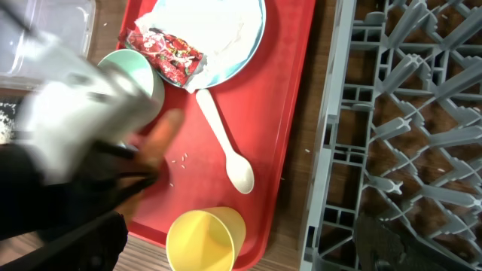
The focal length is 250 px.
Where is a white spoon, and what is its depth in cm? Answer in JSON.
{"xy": [238, 166], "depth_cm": 31.8}
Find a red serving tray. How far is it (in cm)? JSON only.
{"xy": [254, 97], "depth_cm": 33.2}
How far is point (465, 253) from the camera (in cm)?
24.7
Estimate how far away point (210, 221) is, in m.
0.31
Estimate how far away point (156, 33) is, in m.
0.35
